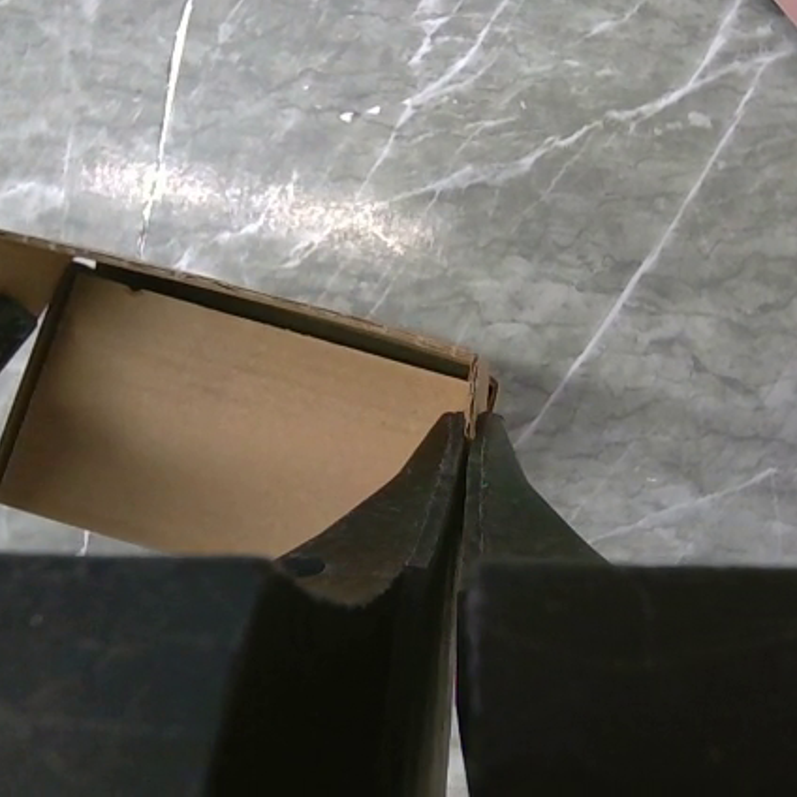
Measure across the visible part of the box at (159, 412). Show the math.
Actual size ≈ 6.5 cm
Edges: (126, 538), (195, 277)
Apparent size = √((195 - 126)² + (538 - 277)²) = 270 px
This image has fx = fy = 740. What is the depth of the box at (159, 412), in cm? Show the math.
Distance from the camera = focal length · actual size / apparent size = 740 · 6.5 / 270 = 17.8 cm
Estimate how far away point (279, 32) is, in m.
0.28
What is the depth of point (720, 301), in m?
0.28
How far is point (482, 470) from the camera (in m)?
0.11
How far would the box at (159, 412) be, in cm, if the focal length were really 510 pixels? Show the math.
Distance from the camera = focal length · actual size / apparent size = 510 · 6.5 / 270 = 12.3 cm
